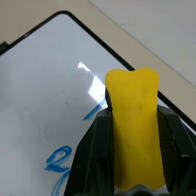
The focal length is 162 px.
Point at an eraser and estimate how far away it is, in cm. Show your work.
Position in the image: (136, 123)
Edge pixels: (131, 71), (138, 184)
Apparent size = √((138 - 131)² + (184 - 71)²) = 113 px
True size ≈ 6.1 cm
Depth = focal length · true size / apparent size = 162 · 6.1 / 113 = 8.7 cm
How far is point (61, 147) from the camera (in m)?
0.122
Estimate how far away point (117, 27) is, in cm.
16.0
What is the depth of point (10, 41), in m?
0.163
